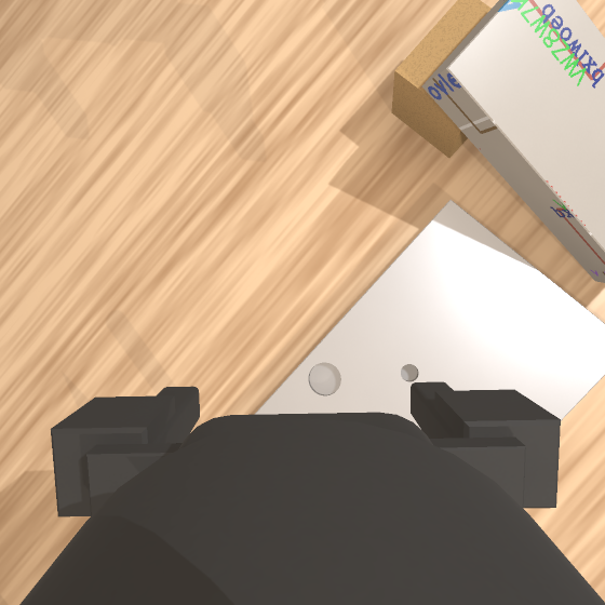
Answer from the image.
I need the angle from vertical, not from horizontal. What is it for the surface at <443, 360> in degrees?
90 deg.
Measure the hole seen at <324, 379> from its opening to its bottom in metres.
0.005 m.
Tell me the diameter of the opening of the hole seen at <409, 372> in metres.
0.009 m.
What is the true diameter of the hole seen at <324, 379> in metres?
0.017 m.
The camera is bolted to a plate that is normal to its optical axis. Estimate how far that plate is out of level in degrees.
10 deg.
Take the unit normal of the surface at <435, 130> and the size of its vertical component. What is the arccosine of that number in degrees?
90 deg.
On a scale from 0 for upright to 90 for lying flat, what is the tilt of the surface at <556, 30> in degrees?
67 deg.
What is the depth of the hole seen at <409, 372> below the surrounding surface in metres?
0.007 m.
